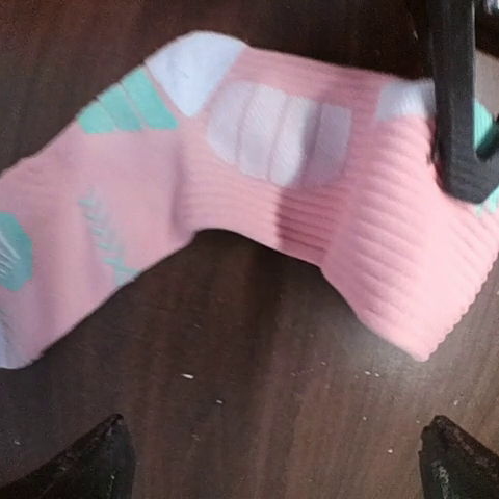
Lining up the fingers on the sock at (293, 153) means moving them 1 centimetre to the right and 7 centimetres up.
The axial distance from the jaws to the sock at (293, 153) is 8 centimetres.
